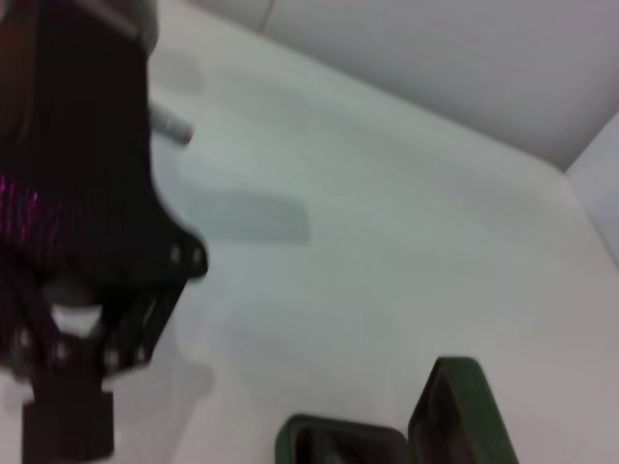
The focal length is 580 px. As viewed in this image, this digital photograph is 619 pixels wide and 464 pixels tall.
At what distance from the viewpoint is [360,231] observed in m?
0.446

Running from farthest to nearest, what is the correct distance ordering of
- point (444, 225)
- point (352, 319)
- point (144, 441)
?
point (444, 225) → point (352, 319) → point (144, 441)

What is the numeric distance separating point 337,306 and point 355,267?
4.7 centimetres

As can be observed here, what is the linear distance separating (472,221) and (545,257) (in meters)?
0.082

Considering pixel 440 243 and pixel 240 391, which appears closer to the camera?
pixel 240 391

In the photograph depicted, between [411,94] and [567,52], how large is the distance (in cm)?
17.3

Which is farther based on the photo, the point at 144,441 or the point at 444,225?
the point at 444,225

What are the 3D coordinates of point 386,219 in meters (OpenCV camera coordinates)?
(0.057, -0.011, 0.476)

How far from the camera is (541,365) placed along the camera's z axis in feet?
1.429

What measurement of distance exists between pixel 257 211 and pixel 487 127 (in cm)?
42.0

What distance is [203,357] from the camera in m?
0.301

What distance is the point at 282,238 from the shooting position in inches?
15.82

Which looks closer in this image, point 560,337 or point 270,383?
point 270,383

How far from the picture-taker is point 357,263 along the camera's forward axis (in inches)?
16.41

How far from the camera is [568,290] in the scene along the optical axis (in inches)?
21.07

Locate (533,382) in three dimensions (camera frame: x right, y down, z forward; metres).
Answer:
(0.153, 0.105, 0.417)

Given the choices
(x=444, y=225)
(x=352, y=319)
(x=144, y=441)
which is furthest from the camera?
(x=444, y=225)

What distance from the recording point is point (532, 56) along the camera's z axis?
0.659 m

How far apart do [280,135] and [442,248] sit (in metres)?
0.166

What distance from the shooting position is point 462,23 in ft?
2.067

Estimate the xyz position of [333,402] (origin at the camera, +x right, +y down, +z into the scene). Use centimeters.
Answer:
(0.9, 9.2, 31.9)

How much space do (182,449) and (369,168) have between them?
32.1 cm

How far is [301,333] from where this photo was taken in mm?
342
